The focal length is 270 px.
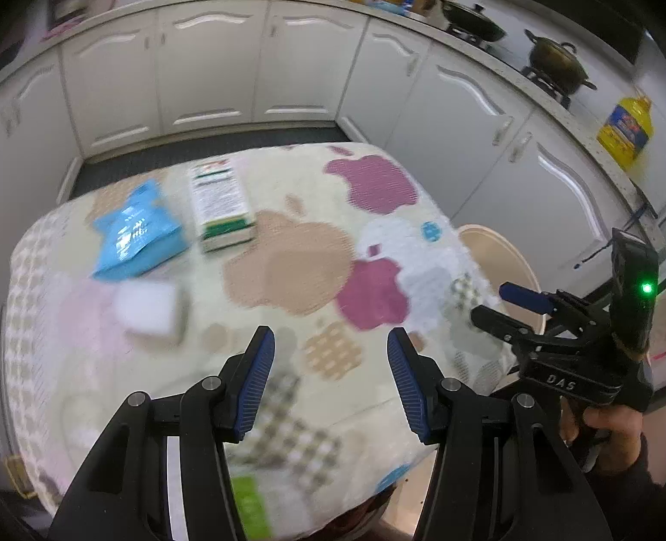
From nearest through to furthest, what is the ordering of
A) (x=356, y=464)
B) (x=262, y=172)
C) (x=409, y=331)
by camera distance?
1. (x=356, y=464)
2. (x=409, y=331)
3. (x=262, y=172)

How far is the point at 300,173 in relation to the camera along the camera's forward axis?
1.033 ft

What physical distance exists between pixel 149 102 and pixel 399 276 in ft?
4.124

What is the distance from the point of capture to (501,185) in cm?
61.3

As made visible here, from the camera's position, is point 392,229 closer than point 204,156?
Yes

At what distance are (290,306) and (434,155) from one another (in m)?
0.827

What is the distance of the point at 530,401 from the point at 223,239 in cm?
23.7

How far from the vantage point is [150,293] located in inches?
6.49

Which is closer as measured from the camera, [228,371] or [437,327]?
[228,371]

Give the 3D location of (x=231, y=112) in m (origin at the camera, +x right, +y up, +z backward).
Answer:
(-0.485, 0.755, -1.039)

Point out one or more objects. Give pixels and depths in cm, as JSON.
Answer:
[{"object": "table", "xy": [316, 191], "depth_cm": 30.5}]

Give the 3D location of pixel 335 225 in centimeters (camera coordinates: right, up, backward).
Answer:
(0.3, 4.8, -28.3)

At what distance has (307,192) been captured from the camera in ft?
0.987

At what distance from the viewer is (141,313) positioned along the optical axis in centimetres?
15.7

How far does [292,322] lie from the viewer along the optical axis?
21.5 cm

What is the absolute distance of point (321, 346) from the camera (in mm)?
210

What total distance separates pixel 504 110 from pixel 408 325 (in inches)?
27.16

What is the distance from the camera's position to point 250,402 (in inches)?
3.11
